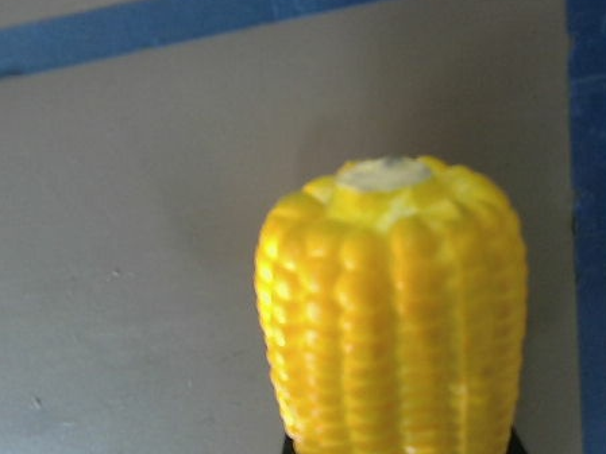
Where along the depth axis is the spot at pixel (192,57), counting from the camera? Approximately 0.135 metres.
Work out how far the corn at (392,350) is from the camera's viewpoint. Approximately 0.108 metres.
